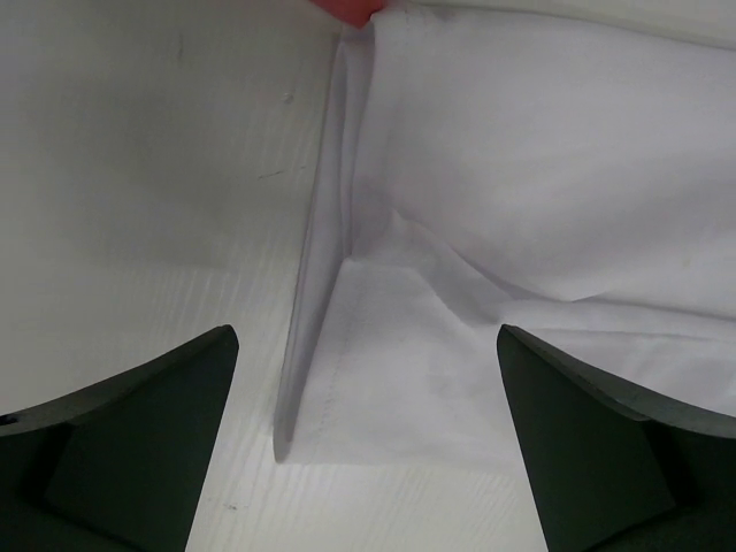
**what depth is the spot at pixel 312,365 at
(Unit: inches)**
8.1 in

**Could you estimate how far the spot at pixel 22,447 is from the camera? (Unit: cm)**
6.4 cm

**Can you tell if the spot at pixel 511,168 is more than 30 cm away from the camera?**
no

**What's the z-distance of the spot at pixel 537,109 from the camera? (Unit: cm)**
17.0 cm

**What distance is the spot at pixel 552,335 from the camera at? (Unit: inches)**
8.4 in

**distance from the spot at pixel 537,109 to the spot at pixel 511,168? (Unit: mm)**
22 mm

